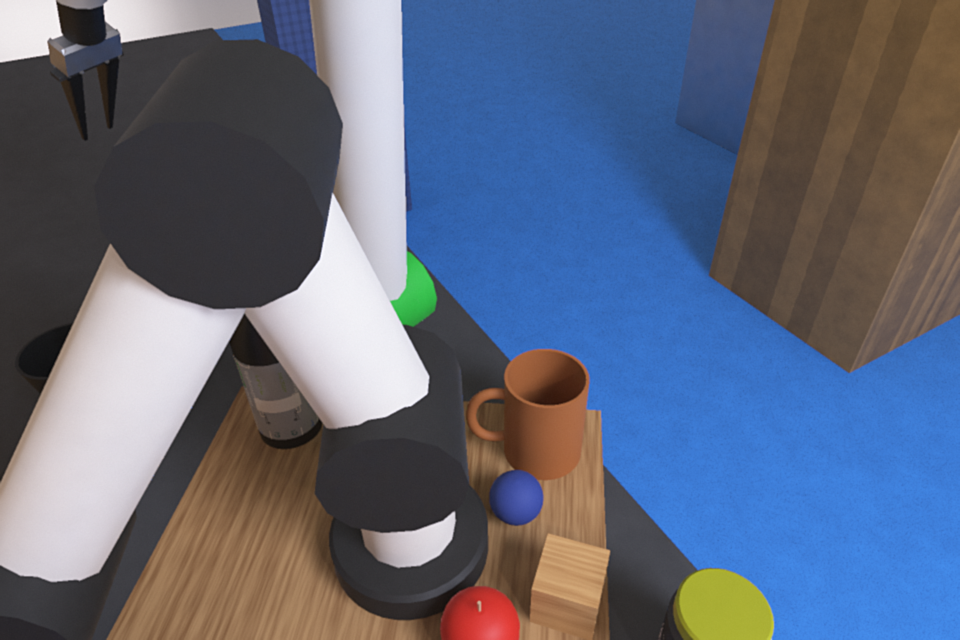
Operator: What's the z-distance of the cube @ (569, 586) from the camera?
1) 98 cm
2) 14 cm
3) 52 cm
4) 27 cm
Robot: 3) 52 cm
Operator: what is distance of the surface at (798, 348) to the camera
1) 188 cm
2) 93 cm
Robot: 1) 188 cm
Operator: Tell me the depth offset from the mug @ (535, 426) to the surface at (634, 348).
1) 128 cm
2) 60 cm
3) 188 cm
4) 88 cm
Robot: 1) 128 cm
Operator: From where this photo was taken, how far away is the surface at (392, 209)?
1) 55 cm
2) 34 cm
3) 21 cm
Robot: 1) 55 cm
Operator: Is the separation between the ball @ (516, 497) and the camera under 80 cm?
1) No
2) Yes
Robot: 2) Yes
Operator: Would the surface at (720, 191) be farther from the viewpoint than the surface at (127, 557)?
1) No
2) Yes
Robot: 2) Yes
Operator: The surface at (796, 265) is how far from the camera?
1) 112 cm
2) 490 cm
3) 183 cm
4) 299 cm
Robot: 3) 183 cm
Operator: The cube @ (569, 586) from the mug @ (535, 426), distance?
1) 26 cm
2) 48 cm
3) 8 cm
4) 14 cm
Robot: 4) 14 cm
